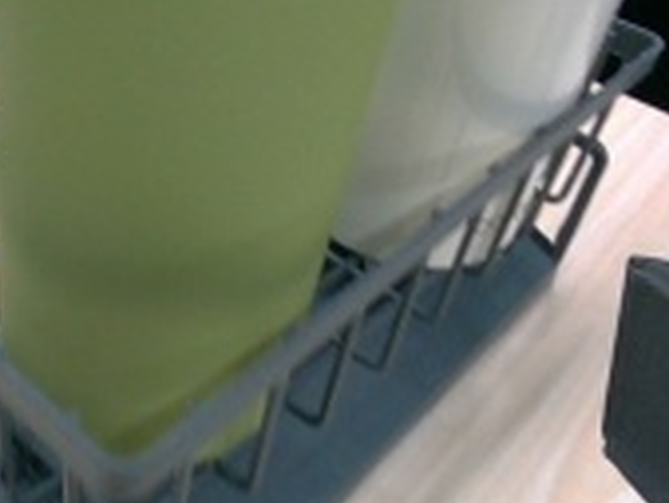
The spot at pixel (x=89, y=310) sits 15.0 cm from the camera.
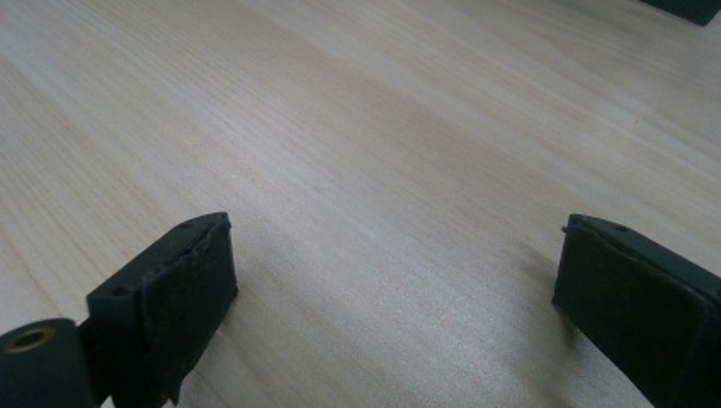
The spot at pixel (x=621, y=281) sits 6.9 cm from the camera.
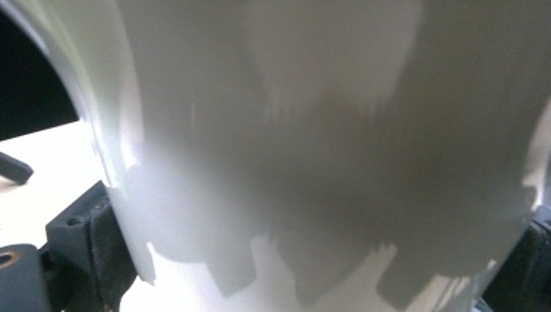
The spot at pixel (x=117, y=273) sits 7.0 cm from the camera.
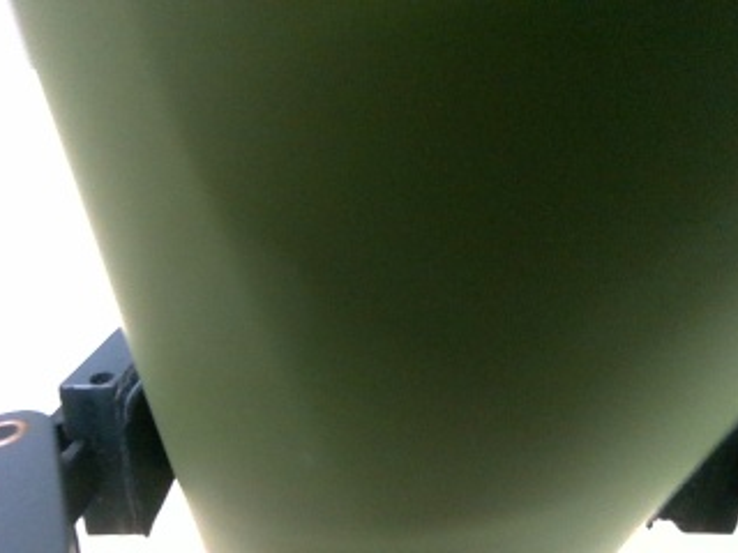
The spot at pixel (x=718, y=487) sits 7.6 cm from the camera.
